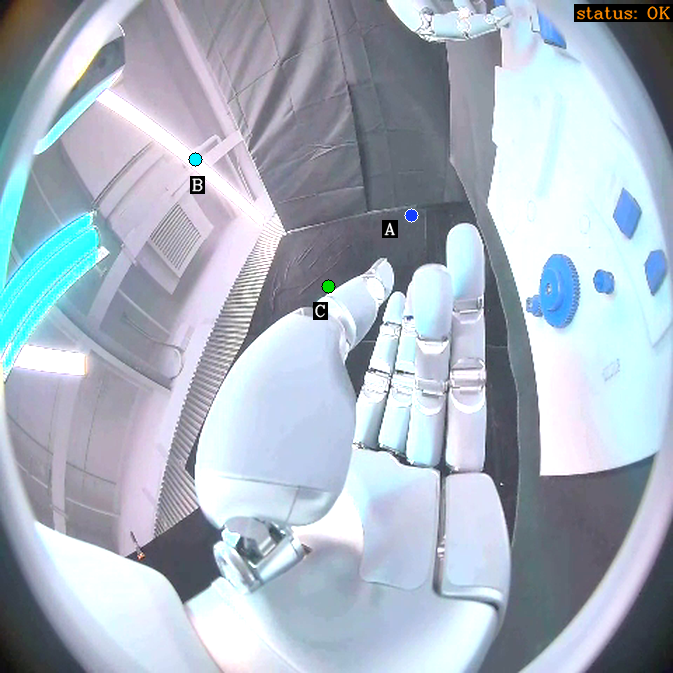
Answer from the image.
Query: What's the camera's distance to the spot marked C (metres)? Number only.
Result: 1.100
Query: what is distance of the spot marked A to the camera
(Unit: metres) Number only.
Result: 1.111
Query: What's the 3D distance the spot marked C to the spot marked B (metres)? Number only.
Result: 1.280
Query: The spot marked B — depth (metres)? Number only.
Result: 0.916
